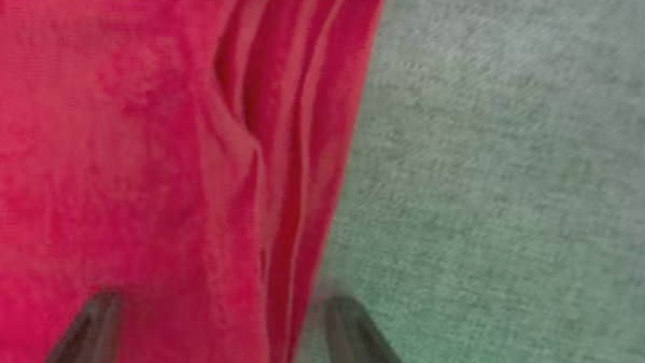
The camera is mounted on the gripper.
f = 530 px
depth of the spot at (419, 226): 9.9 centimeters
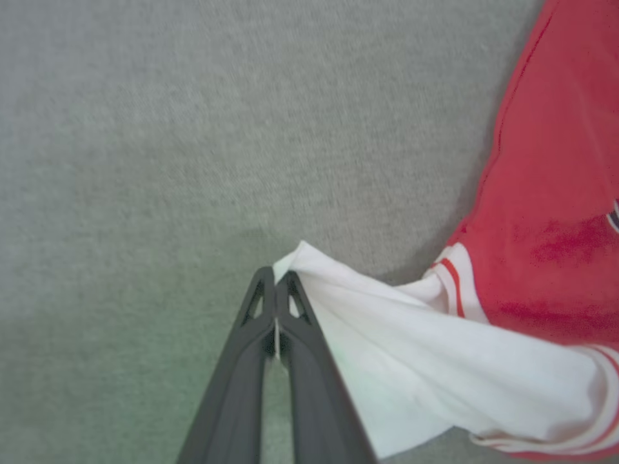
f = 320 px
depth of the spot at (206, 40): 15.8 centimeters
